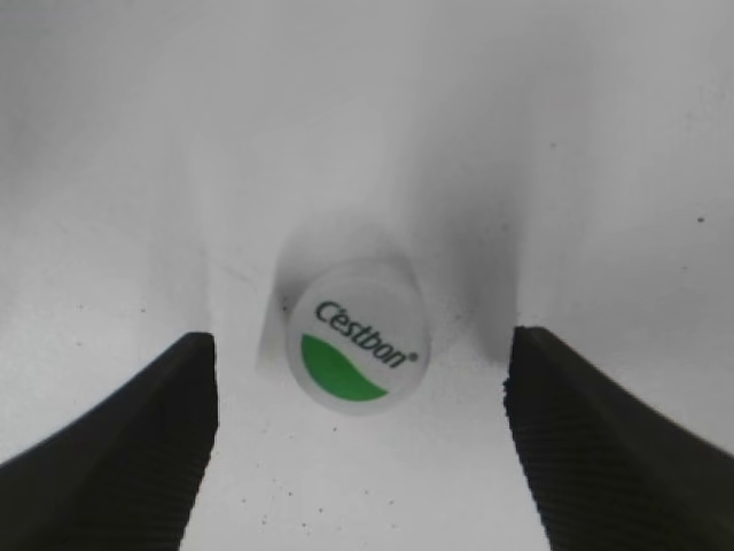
the cap near (x=358, y=335) depth value:
111 mm
depth of point (x=107, y=133):
129 mm
direct distance the cap near (x=358, y=335)–point (x=130, y=216):
62 mm
point (x=291, y=133) distance from lens:
124 mm
real distance point (x=672, y=253) to point (x=315, y=114):
80 mm
point (x=672, y=253) z distance from camera:
117 mm
3D dist point (x=291, y=133) to point (x=568, y=287):
69 mm
point (x=20, y=64) depth:
128 mm
